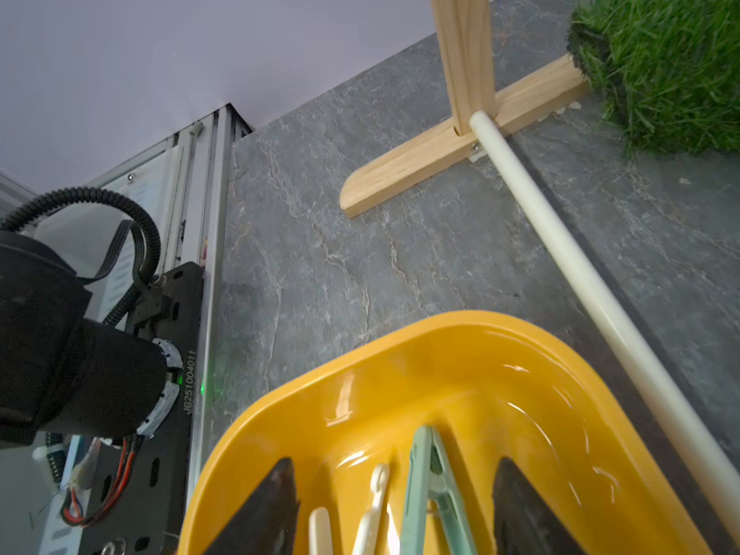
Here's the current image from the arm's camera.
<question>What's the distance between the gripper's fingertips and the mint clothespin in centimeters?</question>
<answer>5.9 centimeters</answer>
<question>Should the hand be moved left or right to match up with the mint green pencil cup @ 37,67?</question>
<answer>I don't see the mint green pencil cup anywhere in the frame.</answer>
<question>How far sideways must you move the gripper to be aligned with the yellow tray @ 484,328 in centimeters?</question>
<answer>3.4 centimeters to the right</answer>
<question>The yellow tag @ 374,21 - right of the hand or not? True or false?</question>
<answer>I can't spot any yellow tag.</answer>
